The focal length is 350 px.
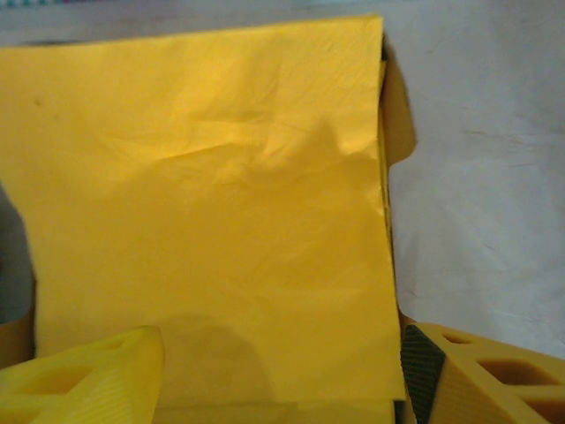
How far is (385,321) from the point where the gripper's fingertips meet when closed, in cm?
9.9

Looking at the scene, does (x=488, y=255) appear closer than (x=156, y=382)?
No

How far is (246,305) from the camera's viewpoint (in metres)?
0.184

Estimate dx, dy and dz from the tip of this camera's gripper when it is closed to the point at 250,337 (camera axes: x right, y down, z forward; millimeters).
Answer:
(-16, 31, 90)

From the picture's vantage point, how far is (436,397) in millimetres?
75

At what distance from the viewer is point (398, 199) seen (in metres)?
0.220

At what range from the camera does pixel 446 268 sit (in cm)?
21.5

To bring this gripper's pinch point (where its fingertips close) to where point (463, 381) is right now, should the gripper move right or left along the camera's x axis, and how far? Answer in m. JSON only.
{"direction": "right", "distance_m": 0.033}

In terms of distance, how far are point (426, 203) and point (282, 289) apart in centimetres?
10.8

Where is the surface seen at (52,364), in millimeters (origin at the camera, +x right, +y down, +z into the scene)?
(-46, 31, 70)

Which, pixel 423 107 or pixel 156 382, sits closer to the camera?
pixel 156 382

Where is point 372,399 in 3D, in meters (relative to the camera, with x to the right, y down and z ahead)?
(0.047, 0.093, 0.171)

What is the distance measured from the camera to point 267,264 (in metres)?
0.185

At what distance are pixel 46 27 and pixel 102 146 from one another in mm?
149

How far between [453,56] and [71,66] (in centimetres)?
22.2

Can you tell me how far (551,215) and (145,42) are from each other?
0.825 feet

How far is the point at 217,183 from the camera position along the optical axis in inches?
7.42

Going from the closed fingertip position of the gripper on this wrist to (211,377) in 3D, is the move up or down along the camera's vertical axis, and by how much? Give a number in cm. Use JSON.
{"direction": "down", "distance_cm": 5.3}

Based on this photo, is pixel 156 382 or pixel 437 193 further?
pixel 437 193

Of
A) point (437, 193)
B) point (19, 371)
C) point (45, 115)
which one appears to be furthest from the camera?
point (437, 193)

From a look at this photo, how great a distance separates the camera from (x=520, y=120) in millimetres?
218

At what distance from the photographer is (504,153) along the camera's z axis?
217 mm

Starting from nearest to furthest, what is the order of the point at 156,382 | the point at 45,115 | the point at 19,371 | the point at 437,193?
the point at 19,371 < the point at 156,382 < the point at 45,115 < the point at 437,193

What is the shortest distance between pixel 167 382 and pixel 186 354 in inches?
0.71

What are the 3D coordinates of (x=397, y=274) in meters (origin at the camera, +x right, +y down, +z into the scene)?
(0.075, 0.038, 0.216)

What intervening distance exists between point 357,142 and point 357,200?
3.2 cm

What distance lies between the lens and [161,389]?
183 mm
